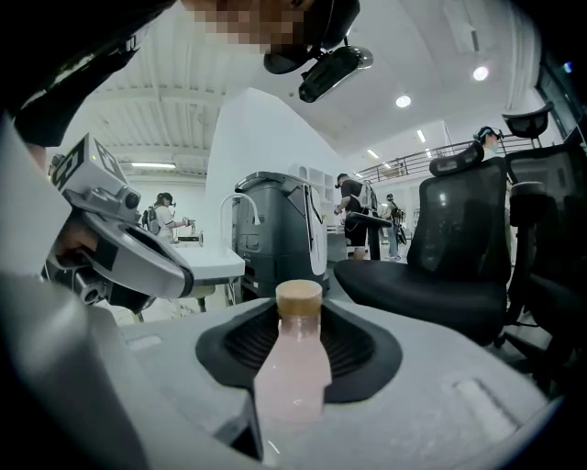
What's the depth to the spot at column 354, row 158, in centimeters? 700.7 cm
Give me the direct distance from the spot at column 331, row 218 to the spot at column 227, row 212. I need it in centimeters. 218.2 cm
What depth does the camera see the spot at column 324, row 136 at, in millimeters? 5991 mm
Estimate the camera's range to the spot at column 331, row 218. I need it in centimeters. 285.8 cm
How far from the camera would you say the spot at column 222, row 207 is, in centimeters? 69.6 cm
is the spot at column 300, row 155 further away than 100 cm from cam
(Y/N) Y
